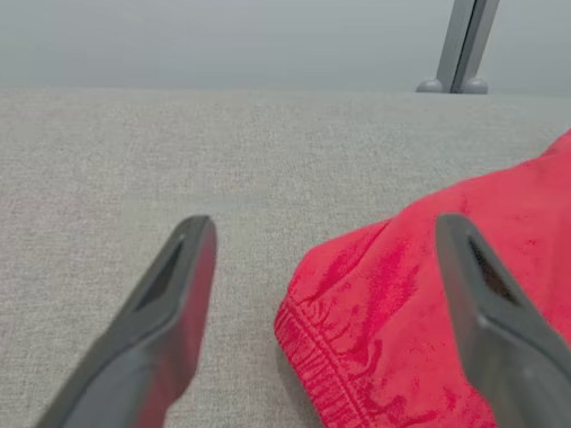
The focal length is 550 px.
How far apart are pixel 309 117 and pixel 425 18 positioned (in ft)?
1.21

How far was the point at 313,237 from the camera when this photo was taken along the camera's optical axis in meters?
0.32

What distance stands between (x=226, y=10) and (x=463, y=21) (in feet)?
1.03

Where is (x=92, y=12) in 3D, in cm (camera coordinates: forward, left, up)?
(67.1, 22.9, 24.1)

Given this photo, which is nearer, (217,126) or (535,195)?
(535,195)

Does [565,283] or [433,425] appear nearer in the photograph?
[433,425]

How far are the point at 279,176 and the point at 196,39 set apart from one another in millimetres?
407

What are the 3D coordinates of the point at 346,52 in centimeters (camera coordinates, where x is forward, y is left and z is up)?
(72.7, -8.1, 21.7)

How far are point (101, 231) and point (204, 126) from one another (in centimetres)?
12.8

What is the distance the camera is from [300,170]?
36.8 cm

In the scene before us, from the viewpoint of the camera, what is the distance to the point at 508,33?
73.7 cm

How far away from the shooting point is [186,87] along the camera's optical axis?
0.74m

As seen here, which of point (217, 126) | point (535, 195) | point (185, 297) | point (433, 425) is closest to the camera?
point (185, 297)

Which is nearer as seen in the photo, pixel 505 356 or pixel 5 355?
pixel 505 356

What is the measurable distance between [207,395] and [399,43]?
1.978 feet

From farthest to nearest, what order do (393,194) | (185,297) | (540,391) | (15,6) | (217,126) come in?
(15,6) → (217,126) → (393,194) → (185,297) → (540,391)

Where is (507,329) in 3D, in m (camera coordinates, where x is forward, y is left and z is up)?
(0.073, -0.030, -0.016)

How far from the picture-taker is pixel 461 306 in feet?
0.28

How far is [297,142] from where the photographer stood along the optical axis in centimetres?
39.8

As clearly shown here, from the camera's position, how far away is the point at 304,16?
69.2cm

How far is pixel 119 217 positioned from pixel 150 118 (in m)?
0.12

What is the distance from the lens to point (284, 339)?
0.23 meters

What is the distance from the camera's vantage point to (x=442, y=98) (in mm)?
478
